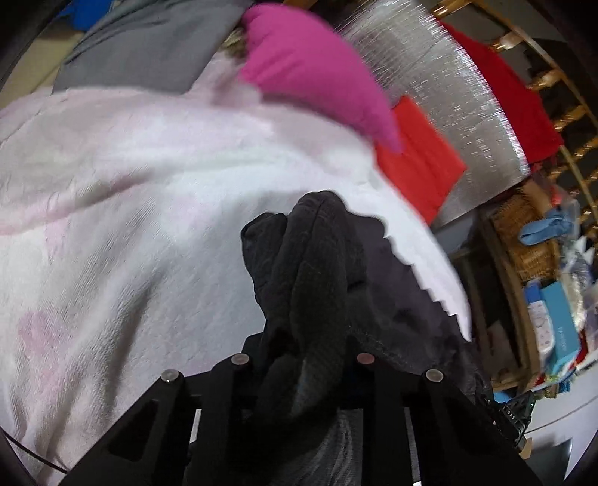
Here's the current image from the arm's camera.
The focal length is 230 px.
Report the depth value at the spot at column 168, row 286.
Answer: approximately 14.5cm
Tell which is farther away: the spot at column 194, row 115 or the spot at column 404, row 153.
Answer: the spot at column 404, row 153
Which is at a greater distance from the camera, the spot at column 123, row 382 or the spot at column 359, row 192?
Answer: the spot at column 359, row 192
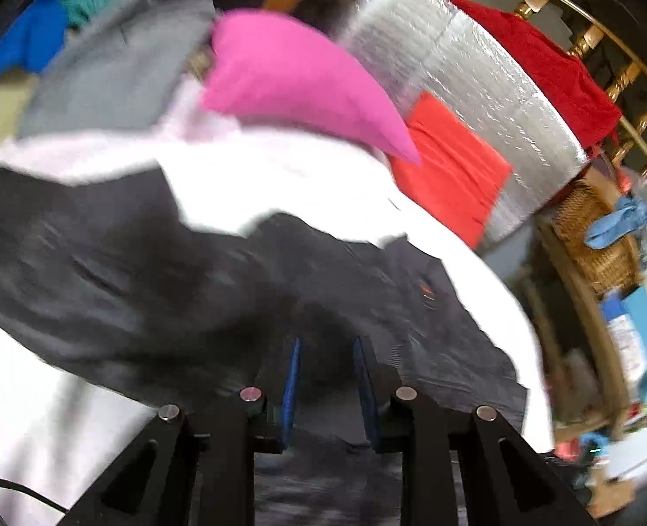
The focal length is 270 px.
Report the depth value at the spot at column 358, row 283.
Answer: approximately 29.2cm
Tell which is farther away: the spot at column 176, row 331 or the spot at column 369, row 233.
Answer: the spot at column 369, row 233
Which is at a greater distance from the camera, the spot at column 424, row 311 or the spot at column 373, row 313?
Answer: the spot at column 424, row 311
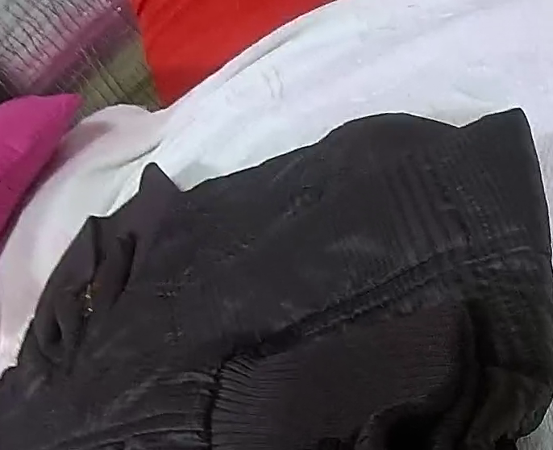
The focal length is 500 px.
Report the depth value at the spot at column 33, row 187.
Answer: approximately 56.3cm
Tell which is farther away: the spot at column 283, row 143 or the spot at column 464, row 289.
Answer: the spot at column 283, row 143
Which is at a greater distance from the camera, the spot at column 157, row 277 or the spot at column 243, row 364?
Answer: the spot at column 157, row 277
